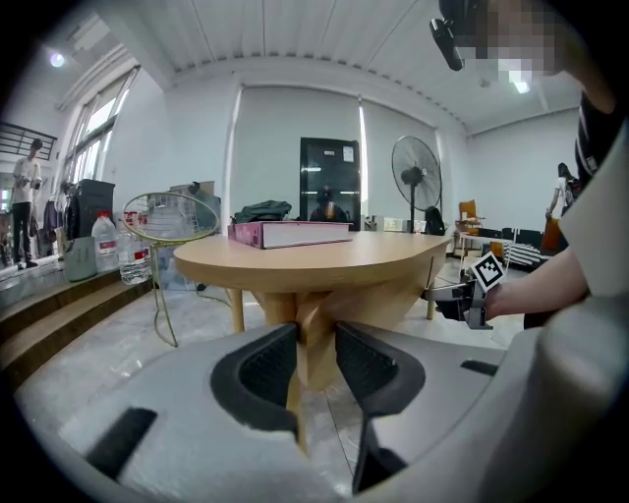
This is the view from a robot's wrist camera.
**The spot at pixel (428, 190) is how far from the camera in millimetres? Tell me briefly.**
Approximately 1271 mm.

**Let me know how far beyond the spot at pixel (353, 252) the spot at pixel (450, 264) sits along the viewing direction. Give it in millimetres. Tell me briefly.**
by 1567 mm

**Tell me the distance from the camera to the pedestal fan. Give it in millimetres. Answer in a sentence.**
Its depth is about 1248 mm.

**Is a dark door in the frame? (Y/N)**
Y

